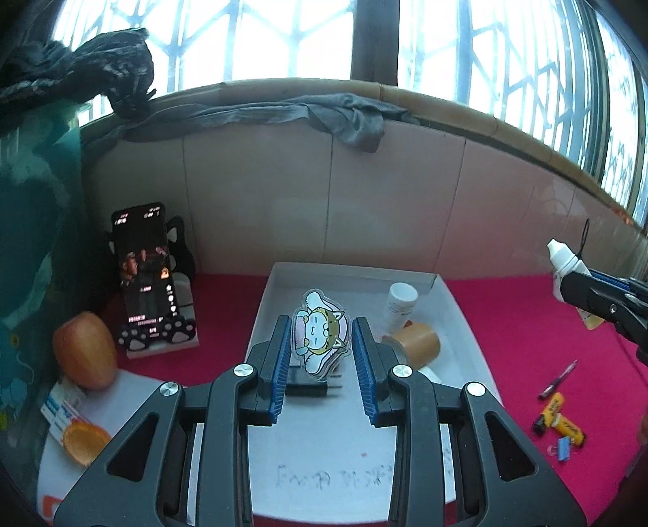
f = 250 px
Checking: how far is the shallow white cardboard tray at (x=453, y=307) from my camera right now?
Answer:
304 mm
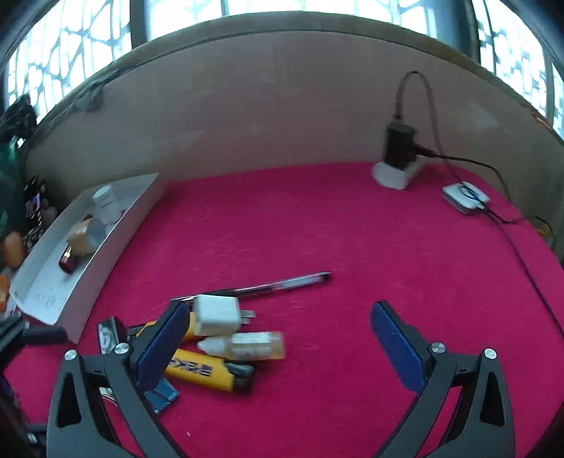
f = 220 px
Checking: how far is the small bottle at (x=243, y=345) from my camera right now?
Answer:
130 mm
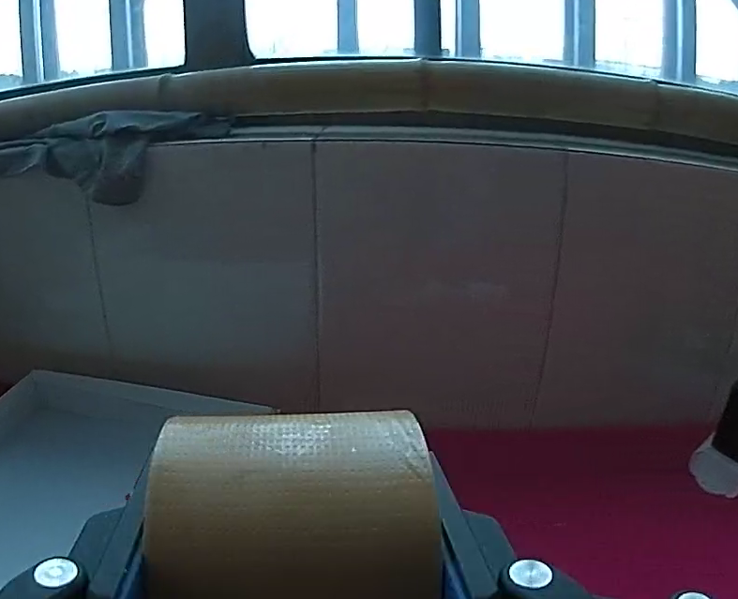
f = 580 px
Checking: how far is the brown tape roll at (x=289, y=532) from my camera right now?
Answer:
84 mm
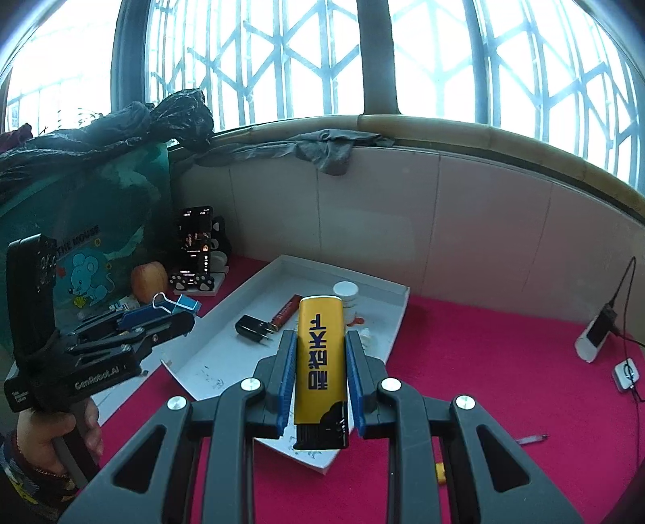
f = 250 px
Checking: how far is pixel (x=285, y=200) from my camera right now?
Answer:
441 mm
